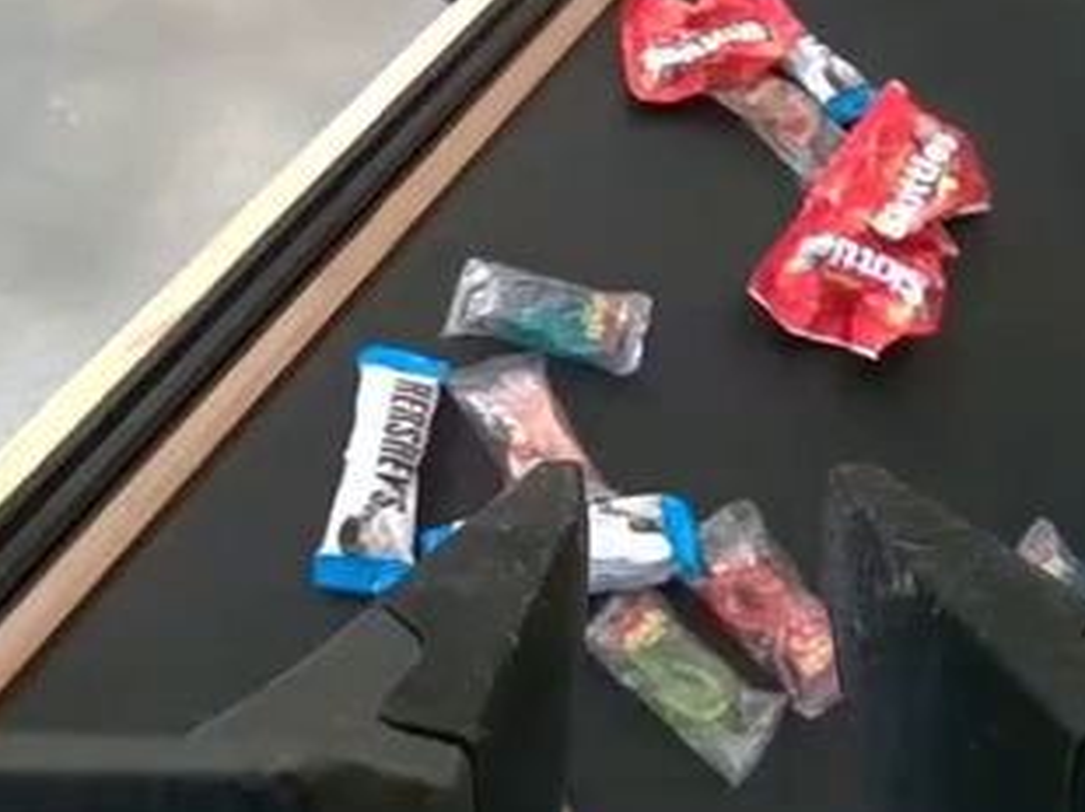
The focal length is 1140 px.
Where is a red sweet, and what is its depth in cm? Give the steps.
Location: (904, 176)
Edge pixels: (848, 137), (955, 215)
Apparent span = √((955 − 848)² + (215 − 137)²) = 132 px
Physical span ≈ 5.7 cm
Distance from the camera = focal length × physical span / apparent span = 1140 × 5.7 / 132 = 49.2 cm
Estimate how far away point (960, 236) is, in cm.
48.9
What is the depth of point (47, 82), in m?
1.61
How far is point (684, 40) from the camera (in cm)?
51.5
